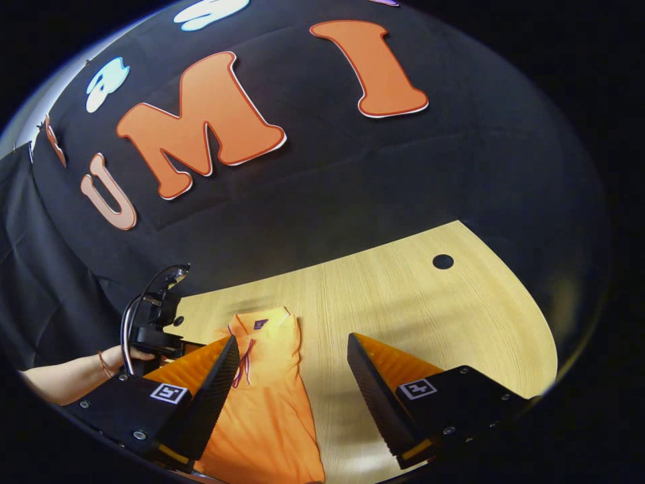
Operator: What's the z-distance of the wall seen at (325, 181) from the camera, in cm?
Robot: 45.8 cm
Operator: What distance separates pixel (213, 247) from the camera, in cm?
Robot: 56.2 cm
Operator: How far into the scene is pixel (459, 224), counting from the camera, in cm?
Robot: 53.8 cm
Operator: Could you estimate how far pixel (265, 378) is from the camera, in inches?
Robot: 13.2 in
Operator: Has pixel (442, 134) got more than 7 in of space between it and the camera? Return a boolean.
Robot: true
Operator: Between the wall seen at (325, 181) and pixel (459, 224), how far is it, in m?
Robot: 0.413 m
